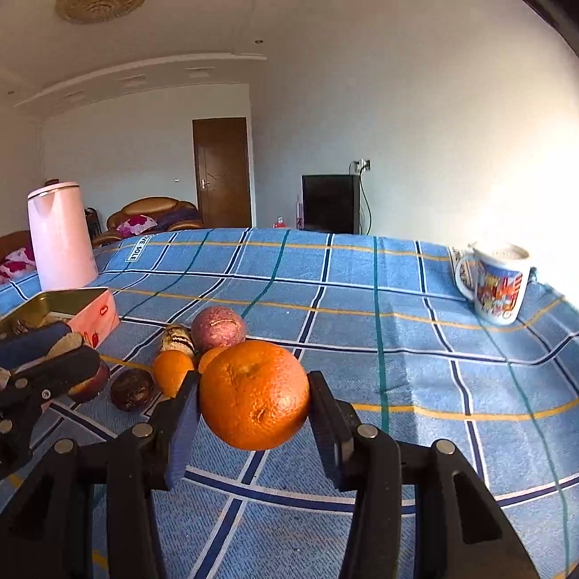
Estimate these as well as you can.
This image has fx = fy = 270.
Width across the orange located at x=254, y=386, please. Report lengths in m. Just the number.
0.042
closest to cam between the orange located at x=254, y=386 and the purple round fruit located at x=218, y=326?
orange
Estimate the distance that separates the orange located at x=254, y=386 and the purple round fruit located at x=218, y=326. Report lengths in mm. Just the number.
135
